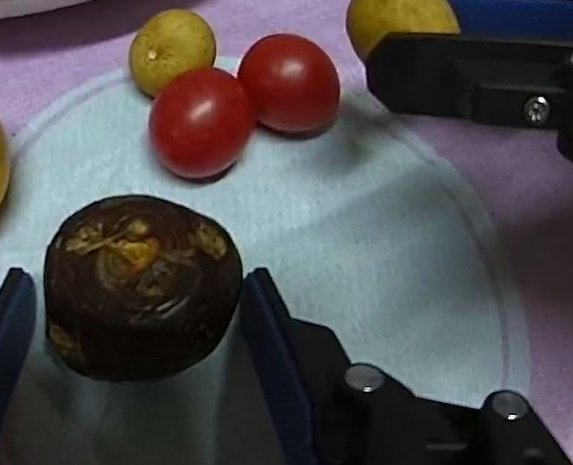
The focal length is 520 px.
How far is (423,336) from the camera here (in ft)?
0.462

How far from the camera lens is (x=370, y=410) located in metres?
0.079

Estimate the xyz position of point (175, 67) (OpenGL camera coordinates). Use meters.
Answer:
(-0.030, 0.047, -0.138)

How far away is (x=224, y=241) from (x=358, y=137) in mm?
69

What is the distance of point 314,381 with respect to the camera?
8.7 cm

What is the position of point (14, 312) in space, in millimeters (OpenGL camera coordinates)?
(-54, -18, -93)

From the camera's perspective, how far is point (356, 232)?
0.490 ft

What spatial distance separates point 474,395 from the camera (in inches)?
5.36

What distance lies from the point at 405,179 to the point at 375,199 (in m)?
0.014

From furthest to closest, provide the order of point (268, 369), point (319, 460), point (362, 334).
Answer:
point (362, 334)
point (268, 369)
point (319, 460)

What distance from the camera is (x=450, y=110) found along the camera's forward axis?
0.338 ft

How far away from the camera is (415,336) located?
0.460 ft

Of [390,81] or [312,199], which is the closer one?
[390,81]

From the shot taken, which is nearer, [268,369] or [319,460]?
[319,460]

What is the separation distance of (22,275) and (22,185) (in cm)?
3.8

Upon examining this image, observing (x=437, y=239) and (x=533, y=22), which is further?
(x=437, y=239)

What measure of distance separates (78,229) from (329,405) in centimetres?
6.6

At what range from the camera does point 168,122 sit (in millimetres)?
127

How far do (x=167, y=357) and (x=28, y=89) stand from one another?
9.6 cm

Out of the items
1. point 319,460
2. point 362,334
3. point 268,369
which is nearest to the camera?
point 319,460

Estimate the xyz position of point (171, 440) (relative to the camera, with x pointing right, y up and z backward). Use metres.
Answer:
(-0.024, -0.049, -0.112)

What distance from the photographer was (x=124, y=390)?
0.374 feet
